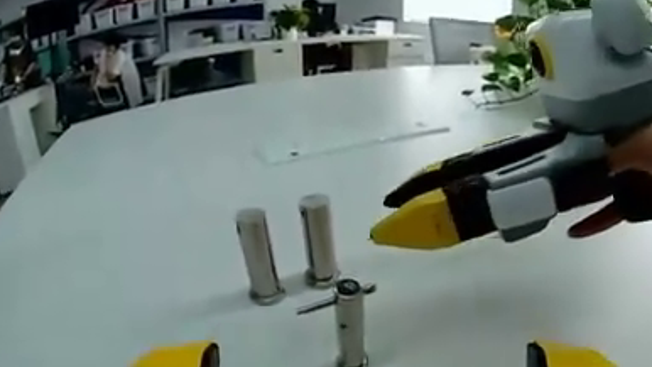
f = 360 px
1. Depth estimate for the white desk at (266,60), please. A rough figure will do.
2.68 meters
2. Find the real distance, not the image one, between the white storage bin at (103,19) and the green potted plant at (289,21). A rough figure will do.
3.03 meters
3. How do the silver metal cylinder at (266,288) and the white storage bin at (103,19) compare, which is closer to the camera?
the silver metal cylinder
